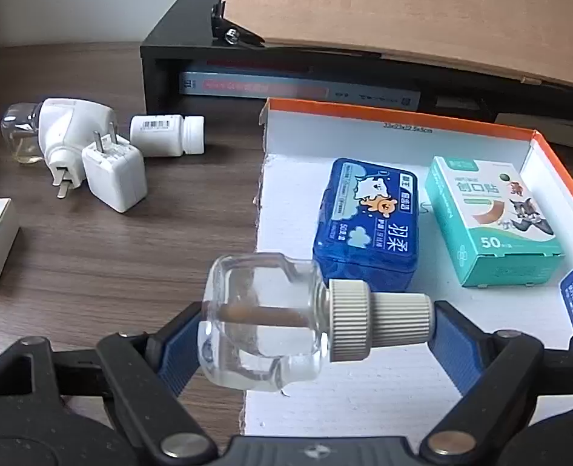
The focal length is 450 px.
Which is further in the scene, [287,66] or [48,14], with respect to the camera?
[48,14]

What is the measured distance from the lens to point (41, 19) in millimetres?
489

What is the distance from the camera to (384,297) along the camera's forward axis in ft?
0.444

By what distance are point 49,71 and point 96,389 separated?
465 mm

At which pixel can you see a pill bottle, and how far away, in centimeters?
(168, 134), 31.8 centimeters

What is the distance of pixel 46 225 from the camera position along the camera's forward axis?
0.277 meters

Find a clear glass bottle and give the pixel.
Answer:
[262,327]

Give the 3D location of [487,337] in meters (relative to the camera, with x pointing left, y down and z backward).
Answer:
(-0.049, 0.027, -0.103)

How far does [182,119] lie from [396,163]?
0.168 meters

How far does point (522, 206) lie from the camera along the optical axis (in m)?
0.275

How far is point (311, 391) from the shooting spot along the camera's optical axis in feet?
0.695

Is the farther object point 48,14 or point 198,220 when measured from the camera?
point 48,14

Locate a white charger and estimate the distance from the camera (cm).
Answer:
(114,176), 26.7 cm

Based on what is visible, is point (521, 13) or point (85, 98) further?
point (85, 98)

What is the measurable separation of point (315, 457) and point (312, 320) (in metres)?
0.068

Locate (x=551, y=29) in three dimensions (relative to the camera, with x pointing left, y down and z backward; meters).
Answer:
(-0.250, -0.192, -0.344)

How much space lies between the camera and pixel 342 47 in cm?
30.9

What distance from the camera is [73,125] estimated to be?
0.286 metres

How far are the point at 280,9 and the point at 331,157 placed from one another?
12.1 cm

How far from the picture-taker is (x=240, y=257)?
0.143 m
